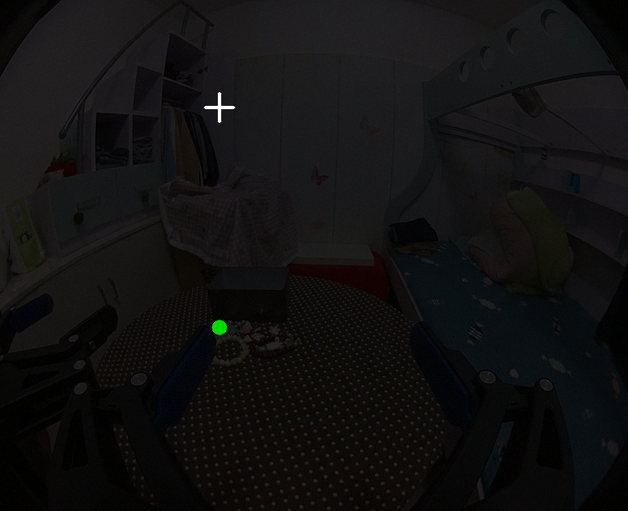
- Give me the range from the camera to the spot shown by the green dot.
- The depth is 0.41 meters.
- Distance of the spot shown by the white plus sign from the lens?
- 1.44 meters.
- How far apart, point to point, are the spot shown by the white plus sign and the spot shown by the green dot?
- 1.70 meters or so.
